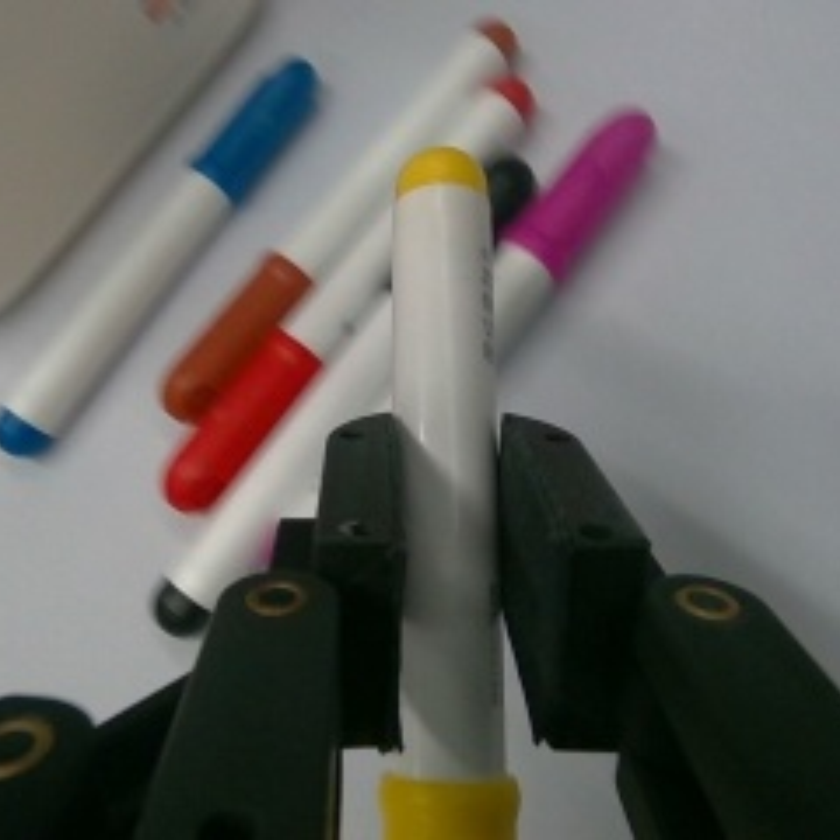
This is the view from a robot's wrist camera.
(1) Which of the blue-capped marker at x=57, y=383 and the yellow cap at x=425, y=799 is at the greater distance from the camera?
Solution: blue-capped marker
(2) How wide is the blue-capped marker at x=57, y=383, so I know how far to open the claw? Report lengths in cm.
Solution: 1.5
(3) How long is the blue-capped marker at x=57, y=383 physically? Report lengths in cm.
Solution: 13.5
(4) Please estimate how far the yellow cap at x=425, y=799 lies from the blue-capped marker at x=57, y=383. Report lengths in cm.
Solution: 15.3
